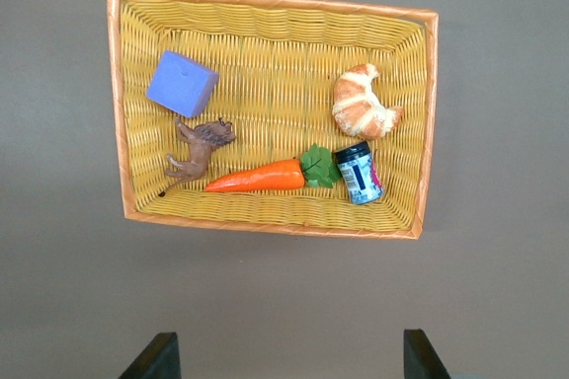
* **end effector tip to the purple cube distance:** 39.2 cm
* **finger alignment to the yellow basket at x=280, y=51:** left: 3.8 cm, then up: 21.4 cm
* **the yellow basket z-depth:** 51.7 cm
